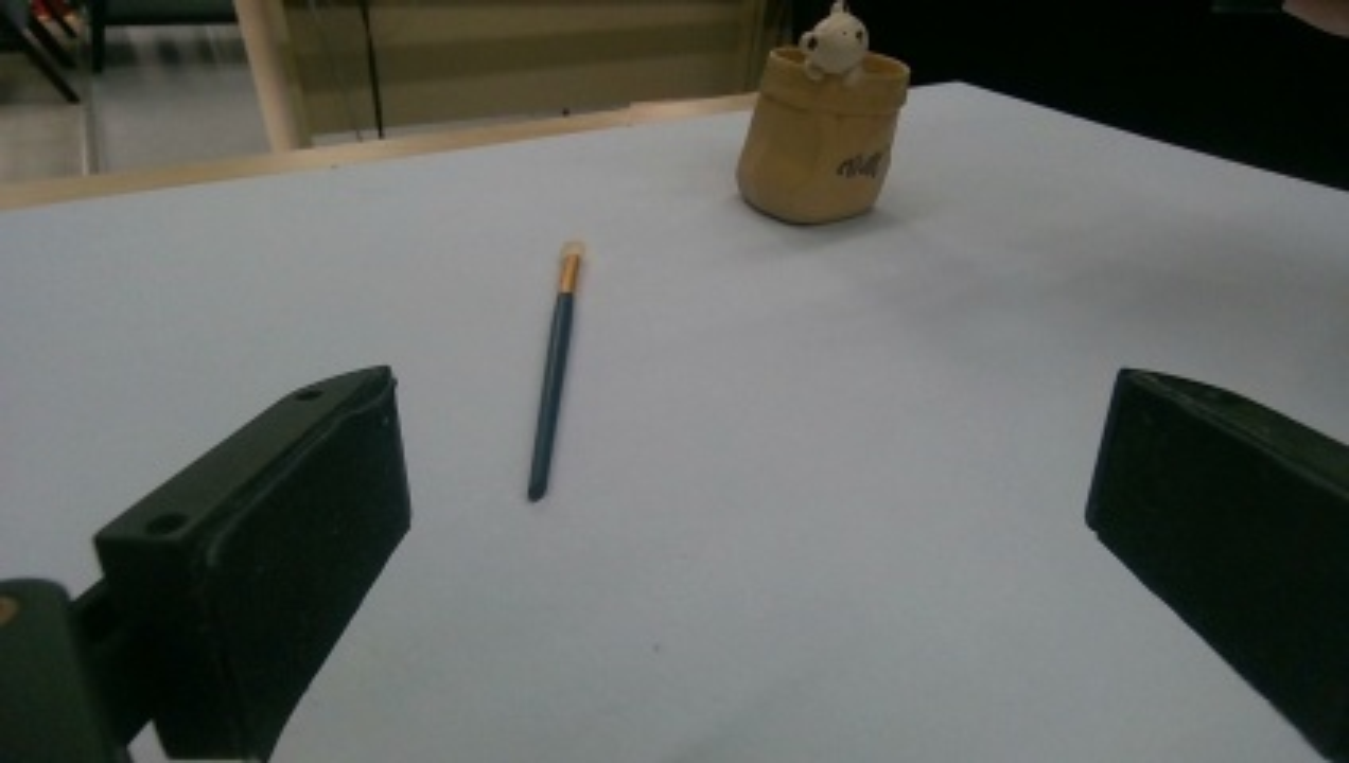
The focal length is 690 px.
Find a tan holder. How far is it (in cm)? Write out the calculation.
Location: (822, 131)
Endpoints: (755, 119), (888, 150)
Apparent size = sqrt((888 - 755)^2 + (150 - 119)^2) = 137 px
Real size ≈ 7.3 cm
Distance = focal length * real size / apparent size = 690 * 7.3 / 137 = 36.8 cm
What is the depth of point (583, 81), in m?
1.682
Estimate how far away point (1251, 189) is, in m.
0.486
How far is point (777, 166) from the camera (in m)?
0.359
